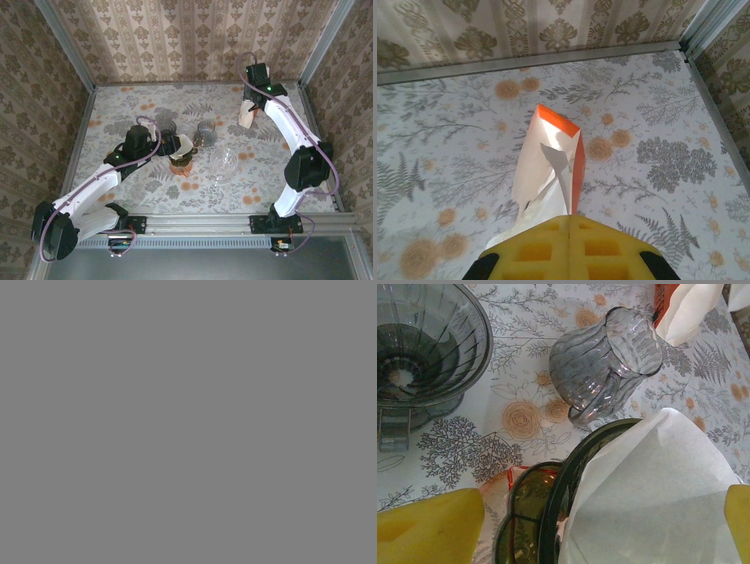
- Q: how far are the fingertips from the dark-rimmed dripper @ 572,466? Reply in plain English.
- The fingertips are 17 millimetres from the dark-rimmed dripper @ 572,466.
